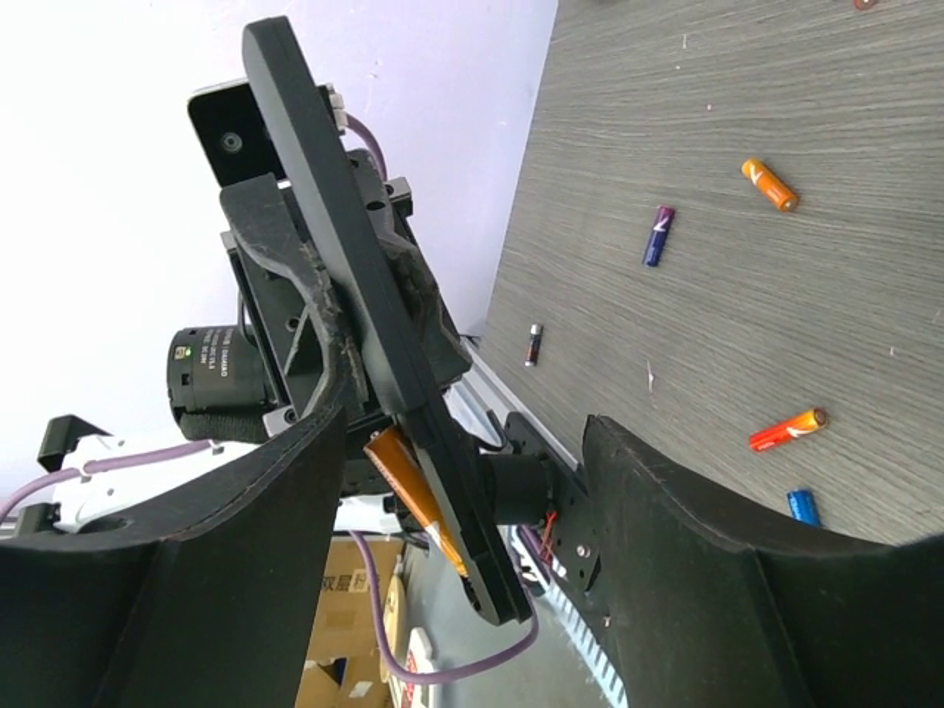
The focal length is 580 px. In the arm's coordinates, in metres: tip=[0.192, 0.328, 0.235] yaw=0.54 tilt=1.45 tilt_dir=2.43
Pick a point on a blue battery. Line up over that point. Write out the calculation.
Blue battery: pixel (801, 500)
Where the gripper would land: (463, 423)
Error right in the image ≈ -0.074 m (measured parallel to the ground, though from here the point appears right of the landing spot)
Error up in the image ≈ -0.003 m
Image right, in the arm's axes = (cos(yaw), sin(yaw)) = (cos(0.54), sin(0.54)) = (0.858, 0.514)
Image up, in the arm's axes = (-sin(yaw), cos(yaw)) = (-0.514, 0.858)
Move = error right * image right + error up * image up = -0.074 * (0.858, 0.514) + (-0.003) * (-0.514, 0.858) = (-0.062, -0.041) m
New position = tip + move = (0.192, 0.328) + (-0.062, -0.041) = (0.130, 0.287) m
Distance to move = sqrt((-0.062)^2 + (-0.041)^2) = 0.074 m
Lined up before the move (within 0.02 m)? 0.074 >= 0.02, so no
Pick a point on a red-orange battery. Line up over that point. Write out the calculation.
Red-orange battery: pixel (811, 421)
Where the gripper would land: (463, 423)
Error right in the image ≈ -0.057 m (measured parallel to the ground, though from here the point appears right of the landing spot)
Error up in the image ≈ 0.033 m
Image right, in the arm's axes = (cos(yaw), sin(yaw)) = (cos(0.54), sin(0.54)) = (0.858, 0.514)
Image up, in the arm's axes = (-sin(yaw), cos(yaw)) = (-0.514, 0.858)
Move = error right * image right + error up * image up = -0.057 * (0.858, 0.514) + 0.033 * (-0.514, 0.858) = (-0.066, -0.001) m
New position = tip + move = (0.192, 0.328) + (-0.066, -0.001) = (0.126, 0.327) m
Distance to move = sqrt((-0.066)^2 + (-0.001)^2) = 0.066 m
Lined up before the move (within 0.02 m)? 0.066 >= 0.02, so no
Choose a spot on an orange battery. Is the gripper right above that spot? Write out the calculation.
Orange battery: pixel (755, 170)
Where the gripper would land: (463, 423)
Error right in the image ≈ -0.056 m (measured parallel to the ground, though from here the point appears right of the landing spot)
Error up in the image ≈ 0.179 m
Image right, in the arm's axes = (cos(yaw), sin(yaw)) = (cos(0.54), sin(0.54)) = (0.858, 0.514)
Image up, in the arm's axes = (-sin(yaw), cos(yaw)) = (-0.514, 0.858)
Move = error right * image right + error up * image up = -0.056 * (0.858, 0.514) + 0.179 * (-0.514, 0.858) = (-0.140, 0.125) m
New position = tip + move = (0.192, 0.328) + (-0.140, 0.125) = (0.052, 0.453) m
Distance to move = sqrt((-0.140)^2 + 0.125^2) = 0.188 m
Lined up (within 0.02 m)? 0.188 >= 0.02, so no
